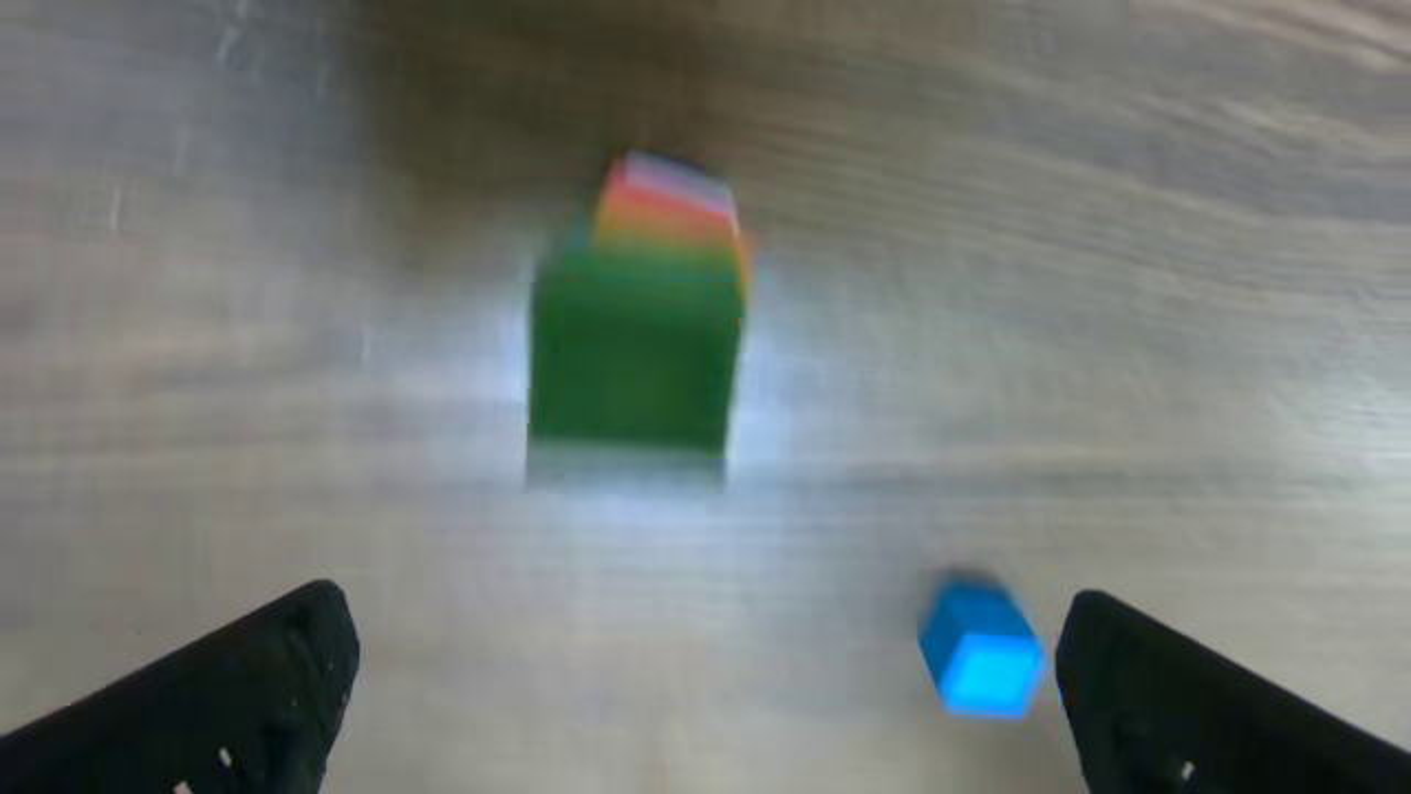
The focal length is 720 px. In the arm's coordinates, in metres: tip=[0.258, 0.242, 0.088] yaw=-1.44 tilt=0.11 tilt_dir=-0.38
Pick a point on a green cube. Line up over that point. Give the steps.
Green cube: pixel (633, 351)
Going straight down, the gripper lands at: (689, 360)
Offset right in the picture ≈ -0.010 m
Offset up in the picture ≈ 0.031 m
Picture right, in the arm's axes = (cos(yaw), sin(yaw)) = (cos(-1.44), sin(-1.44)) = (0.130, -0.991)
Picture up, in the arm's axes = (-sin(yaw), cos(yaw)) = (0.991, 0.130)
Move = offset right * picture right + offset up * picture up = -0.010 * (0.130, -0.991) + 0.031 * (0.991, 0.130) = (0.029, 0.014) m
Target = tip + move = (0.258, 0.242) + (0.029, 0.014) = (0.287, 0.256) m
Length of the move = sqrt(0.029^2 + 0.014^2) = 0.032 m
Already lined up (within 0.02 m)? 0.032 >= 0.02, so no
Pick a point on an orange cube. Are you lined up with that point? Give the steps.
Orange cube: pixel (671, 210)
Going straight down, the gripper lands at: (689, 360)
Offset right in the picture ≈ -0.004 m
Offset up in the picture ≈ 0.047 m
Picture right, in the arm's axes = (cos(yaw), sin(yaw)) = (cos(-1.44), sin(-1.44)) = (0.130, -0.991)
Picture up, in the arm's axes = (-sin(yaw), cos(yaw)) = (0.991, 0.130)
Move = offset right * picture right + offset up * picture up = -0.004 * (0.130, -0.991) + 0.047 * (0.991, 0.130) = (0.046, 0.010) m
Target = tip + move = (0.258, 0.242) + (0.046, 0.010) = (0.304, 0.252) m
Length of the move = sqrt(0.046^2 + 0.010^2) = 0.047 m
Lined up (within 0.02 m)? 0.047 >= 0.02, so no
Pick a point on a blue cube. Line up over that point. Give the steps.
Blue cube: pixel (975, 647)
Going straight down, the gripper lands at: (689, 360)
Offset right in the picture ≈ 0.088 m
Offset up in the picture ≈ -0.084 m
Picture right, in the arm's axes = (cos(yaw), sin(yaw)) = (cos(-1.44), sin(-1.44)) = (0.130, -0.991)
Picture up, in the arm's axes = (-sin(yaw), cos(yaw)) = (0.991, 0.130)
Move = offset right * picture right + offset up * picture up = 0.088 * (0.130, -0.991) + (-0.084) * (0.991, 0.130) = (-0.072, -0.098) m
Target = tip + move = (0.258, 0.242) + (-0.072, -0.098) = (0.186, 0.144) m
Length of the move = sqrt((-0.072)^2 + (-0.098)^2) = 0.122 m
Already lined up (within 0.02 m)? 0.122 >= 0.02, so no
